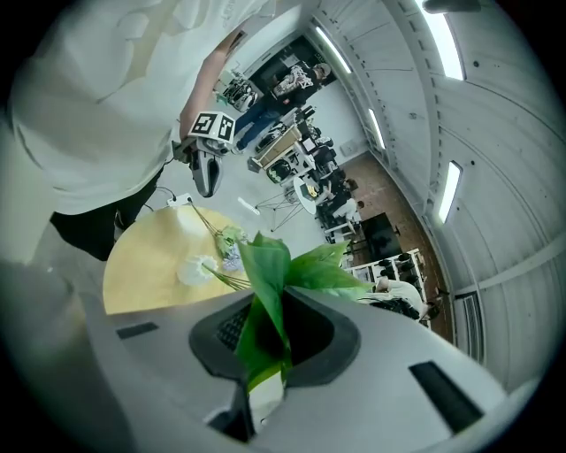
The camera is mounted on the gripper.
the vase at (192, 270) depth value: 0.23 m.
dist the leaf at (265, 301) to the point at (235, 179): 1.90 m.
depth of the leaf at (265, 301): 0.08 m.
